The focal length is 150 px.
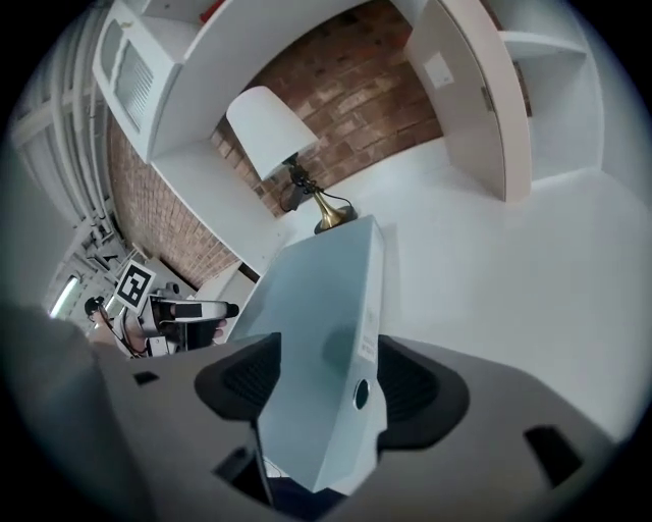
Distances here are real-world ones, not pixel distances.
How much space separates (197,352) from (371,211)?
0.404m

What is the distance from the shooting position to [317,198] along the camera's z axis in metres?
0.374

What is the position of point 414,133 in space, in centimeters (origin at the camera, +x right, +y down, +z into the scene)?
(25.7, -38.4, 35.0)

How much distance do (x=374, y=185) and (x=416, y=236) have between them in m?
0.265

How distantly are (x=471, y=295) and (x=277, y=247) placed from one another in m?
0.583

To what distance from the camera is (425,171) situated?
1.180 feet

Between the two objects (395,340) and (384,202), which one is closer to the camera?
(395,340)

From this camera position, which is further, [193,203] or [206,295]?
[206,295]

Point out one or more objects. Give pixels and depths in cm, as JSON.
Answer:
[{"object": "binder", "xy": [327, 305], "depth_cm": 17.2}]

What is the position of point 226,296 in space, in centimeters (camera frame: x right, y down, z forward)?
(-64.0, 22.4, 84.9)

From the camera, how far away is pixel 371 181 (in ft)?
1.391

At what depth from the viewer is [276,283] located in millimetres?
273

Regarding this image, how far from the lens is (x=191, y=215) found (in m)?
0.808

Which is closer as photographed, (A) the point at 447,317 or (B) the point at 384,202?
(A) the point at 447,317

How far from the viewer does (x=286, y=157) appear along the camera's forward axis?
0.251 meters

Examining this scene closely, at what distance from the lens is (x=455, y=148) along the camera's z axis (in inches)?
9.90

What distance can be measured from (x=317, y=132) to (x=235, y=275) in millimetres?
946

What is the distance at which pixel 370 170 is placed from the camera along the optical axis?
1.324ft
